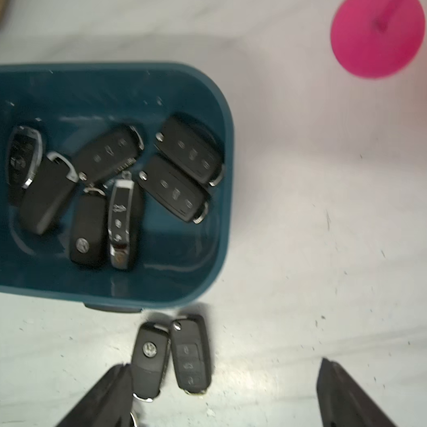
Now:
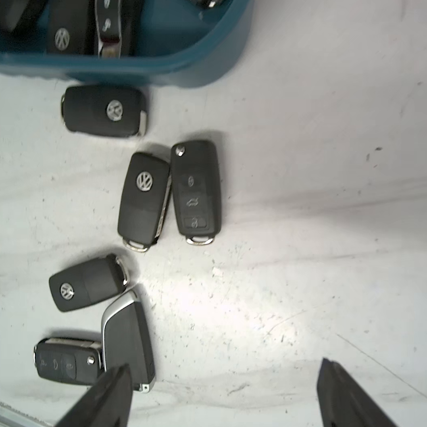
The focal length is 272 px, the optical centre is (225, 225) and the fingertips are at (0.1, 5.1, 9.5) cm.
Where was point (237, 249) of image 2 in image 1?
[225, 393]
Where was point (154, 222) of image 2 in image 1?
[158, 380]
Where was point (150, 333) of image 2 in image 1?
out of view
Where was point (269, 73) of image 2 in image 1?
[240, 262]
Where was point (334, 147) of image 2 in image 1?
[291, 316]
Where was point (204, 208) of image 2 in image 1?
[198, 370]
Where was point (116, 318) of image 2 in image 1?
out of view
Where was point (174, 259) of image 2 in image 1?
[174, 403]
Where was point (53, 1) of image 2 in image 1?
[75, 217]
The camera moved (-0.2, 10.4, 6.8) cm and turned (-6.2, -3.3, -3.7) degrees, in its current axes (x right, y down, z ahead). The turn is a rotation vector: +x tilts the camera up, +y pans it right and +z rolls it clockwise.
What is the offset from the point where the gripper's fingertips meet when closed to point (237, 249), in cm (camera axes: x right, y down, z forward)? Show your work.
Match in image 1: (225, 393)
Lens distortion: small, but non-square pixels can throw off triangulation
Depth by eye ≈ 20.4 cm
Right of the camera = (x - centre x) × depth / focal length = (237 - 225) × 20.4 / 272 = 0.9 cm
Down from the camera = (y - centre y) × depth / focal length = (249 - 225) × 20.4 / 272 = 1.8 cm
Offset = (right, down, depth) - fingertips = (0.9, 1.8, 20.4) - (0.1, 5.1, 9.5) = (0.8, -3.3, 10.9) cm
Would the fingertips close on that exact spot? no
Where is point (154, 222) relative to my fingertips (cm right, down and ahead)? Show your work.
Match in image 1: (158, 380)
Lens distortion: small, but non-square pixels can throw off triangulation
Depth by eye ≈ 19.8 cm
Right of the camera = (x - centre x) × depth / focal length = (154 - 225) × 19.8 / 272 = -5.2 cm
Down from the camera = (y - centre y) × depth / focal length = (222 - 225) × 19.8 / 272 = -0.2 cm
Offset = (right, down, depth) - fingertips = (-5.2, -0.2, 19.8) - (0.1, 5.1, 9.5) = (-5.3, -5.3, 10.3) cm
Would the fingertips close on that exact spot? no
